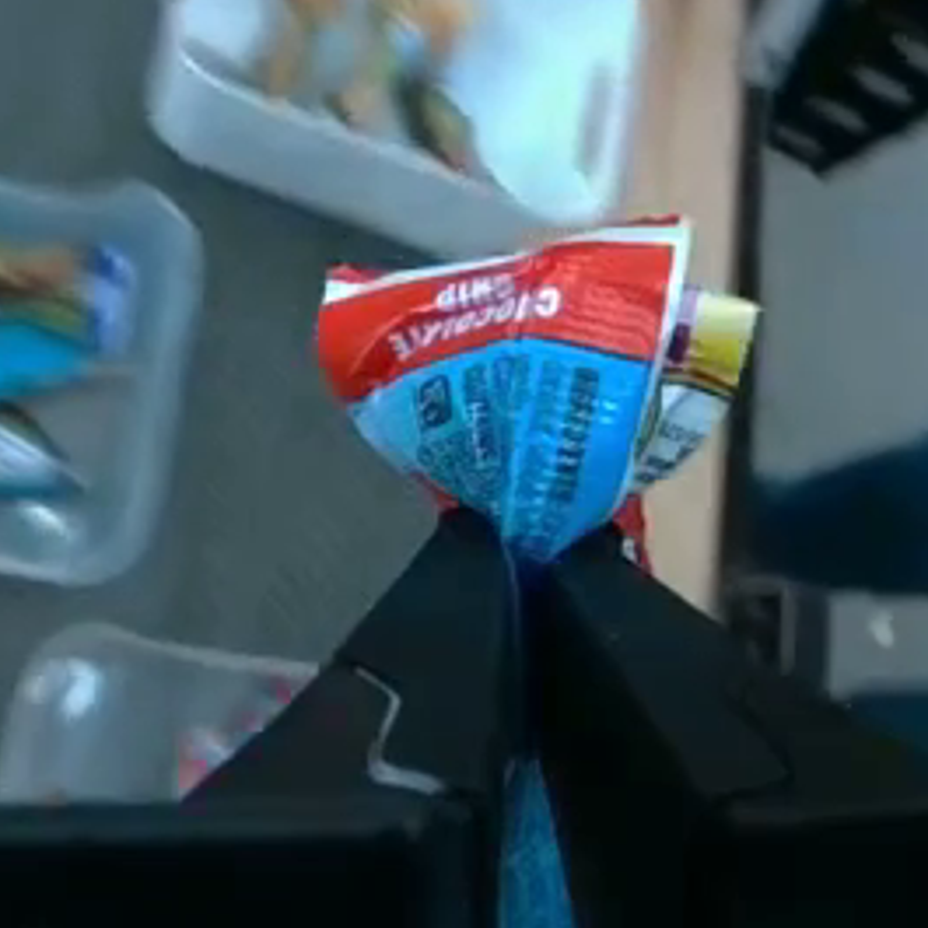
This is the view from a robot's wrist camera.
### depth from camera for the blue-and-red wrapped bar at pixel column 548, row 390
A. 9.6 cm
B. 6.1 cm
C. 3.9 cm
A. 9.6 cm

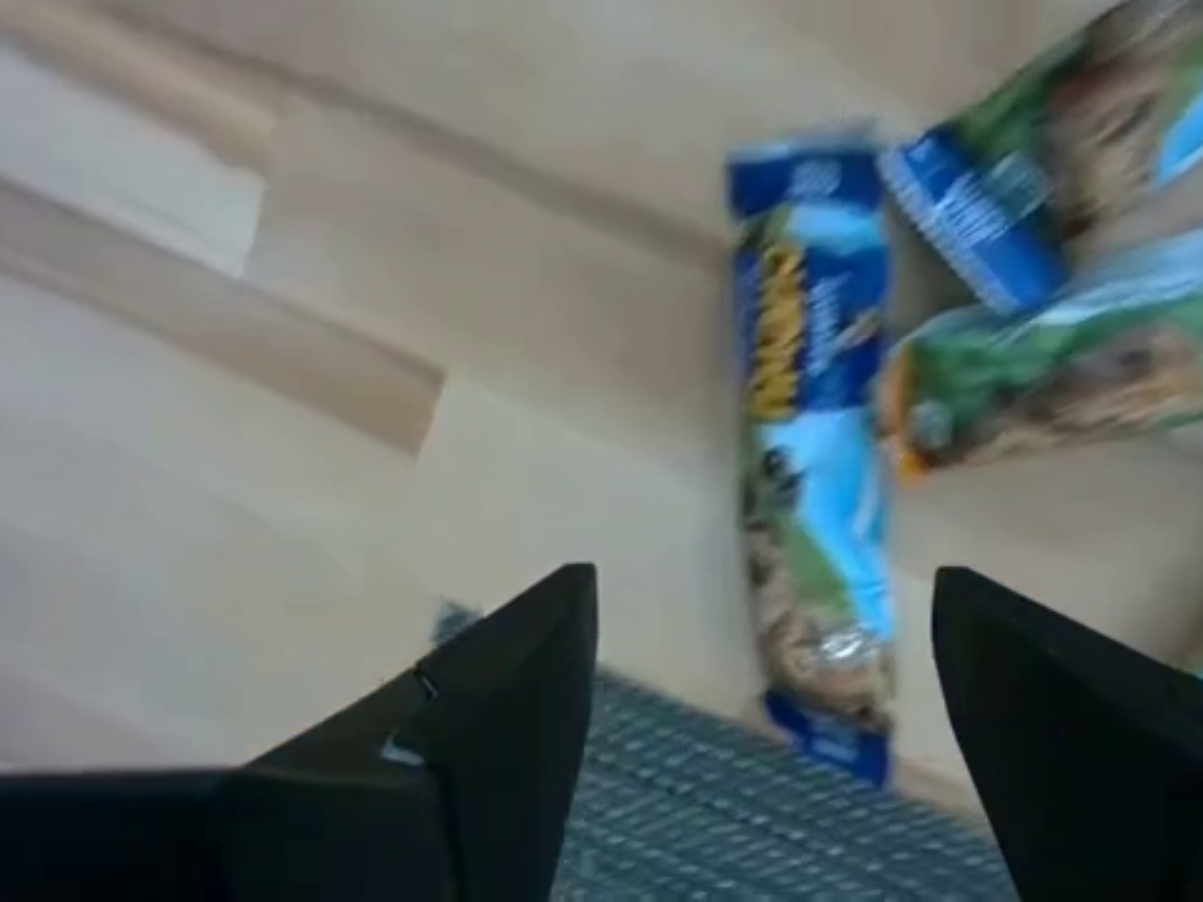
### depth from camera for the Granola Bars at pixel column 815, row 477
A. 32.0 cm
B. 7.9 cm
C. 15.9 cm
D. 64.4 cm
C. 15.9 cm

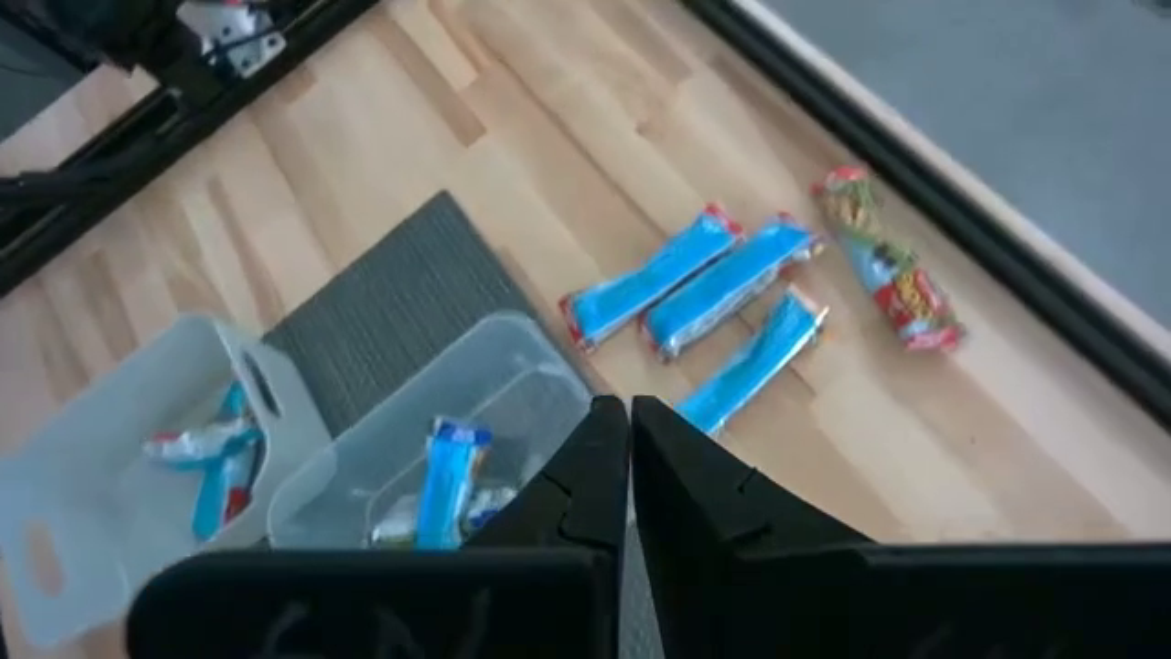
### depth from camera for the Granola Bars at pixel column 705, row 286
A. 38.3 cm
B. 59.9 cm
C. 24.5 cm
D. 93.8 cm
A. 38.3 cm

